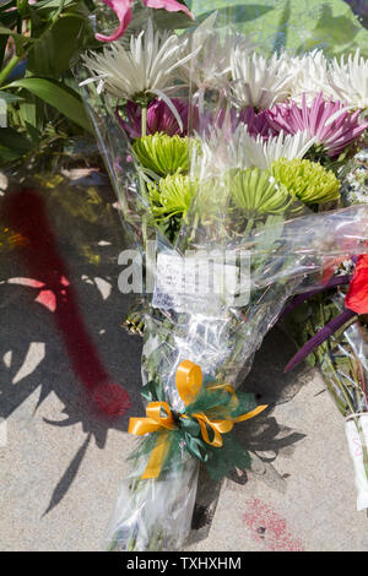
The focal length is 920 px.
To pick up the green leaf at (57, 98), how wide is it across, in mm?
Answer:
Maybe 25mm.
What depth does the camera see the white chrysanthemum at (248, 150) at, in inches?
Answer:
36.7in.
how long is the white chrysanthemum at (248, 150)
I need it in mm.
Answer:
114mm or so.
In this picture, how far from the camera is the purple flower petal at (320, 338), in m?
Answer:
Somewhere near 0.985m.
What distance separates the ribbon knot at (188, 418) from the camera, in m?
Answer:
Somewhere near 0.939m.
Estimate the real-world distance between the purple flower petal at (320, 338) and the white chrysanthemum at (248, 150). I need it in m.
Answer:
roughly 0.217m
